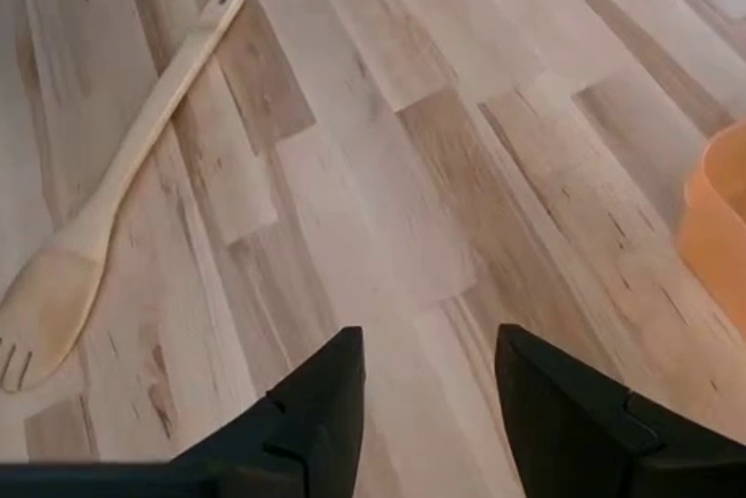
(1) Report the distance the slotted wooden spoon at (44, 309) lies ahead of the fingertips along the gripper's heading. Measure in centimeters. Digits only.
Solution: 18.1
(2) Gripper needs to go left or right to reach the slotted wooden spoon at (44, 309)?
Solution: left
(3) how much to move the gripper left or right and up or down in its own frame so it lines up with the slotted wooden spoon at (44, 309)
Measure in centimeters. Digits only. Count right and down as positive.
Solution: [-21.5, 8.4]
